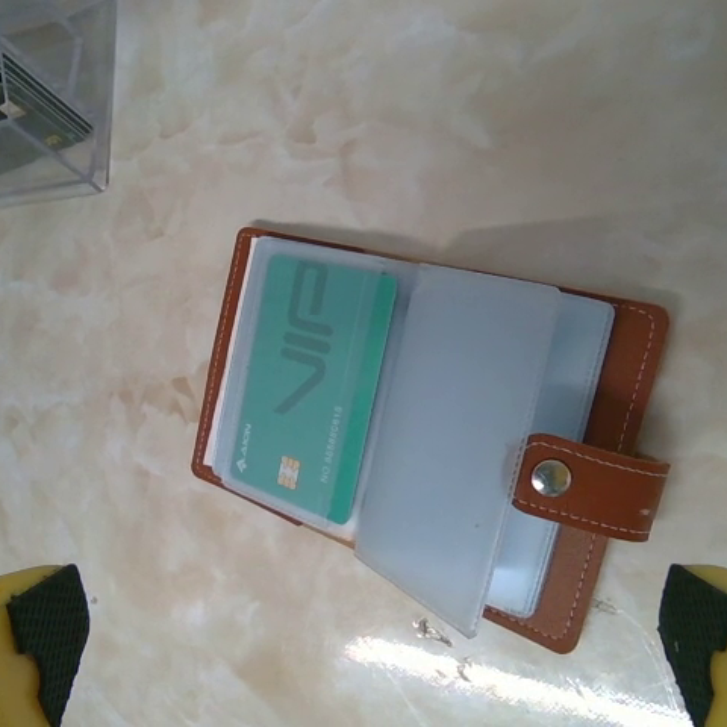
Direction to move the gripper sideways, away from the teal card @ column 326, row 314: right.
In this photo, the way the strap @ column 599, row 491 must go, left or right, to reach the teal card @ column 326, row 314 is left.
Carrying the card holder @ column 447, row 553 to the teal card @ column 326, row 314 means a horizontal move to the left in the frame.
